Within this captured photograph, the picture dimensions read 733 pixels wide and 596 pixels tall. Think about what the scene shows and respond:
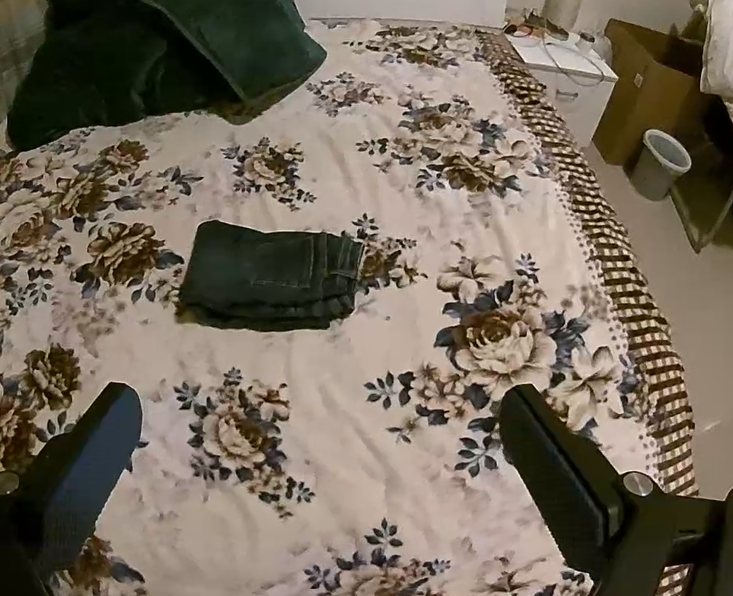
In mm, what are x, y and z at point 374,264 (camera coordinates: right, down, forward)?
(15, -60, 793)

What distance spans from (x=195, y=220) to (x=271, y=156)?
0.765ft

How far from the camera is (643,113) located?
1.496 metres

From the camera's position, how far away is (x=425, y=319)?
29.17 inches

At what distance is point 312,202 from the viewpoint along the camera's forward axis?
86.2 centimetres

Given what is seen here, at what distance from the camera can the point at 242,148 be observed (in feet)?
3.087

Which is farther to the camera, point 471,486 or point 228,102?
point 228,102

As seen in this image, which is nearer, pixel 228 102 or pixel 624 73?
pixel 228 102

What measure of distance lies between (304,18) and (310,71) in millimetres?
474

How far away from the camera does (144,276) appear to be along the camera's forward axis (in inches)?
29.18

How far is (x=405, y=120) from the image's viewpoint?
1032mm

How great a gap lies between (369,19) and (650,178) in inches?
52.27

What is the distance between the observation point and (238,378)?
0.661m

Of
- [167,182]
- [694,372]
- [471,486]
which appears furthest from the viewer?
[694,372]

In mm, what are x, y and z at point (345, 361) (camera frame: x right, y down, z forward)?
(-31, 99, 691)

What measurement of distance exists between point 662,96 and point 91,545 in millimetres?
2206

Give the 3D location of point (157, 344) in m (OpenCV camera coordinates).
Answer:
(-0.339, 0.082, 0.675)

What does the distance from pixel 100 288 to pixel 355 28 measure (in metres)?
1.168

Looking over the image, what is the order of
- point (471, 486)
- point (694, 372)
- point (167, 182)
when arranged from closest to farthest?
point (471, 486)
point (167, 182)
point (694, 372)

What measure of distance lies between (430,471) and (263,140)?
778 millimetres

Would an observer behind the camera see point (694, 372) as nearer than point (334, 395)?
No

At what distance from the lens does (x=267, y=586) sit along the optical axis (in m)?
0.516

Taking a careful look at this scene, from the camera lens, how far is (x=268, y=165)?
91.4 centimetres
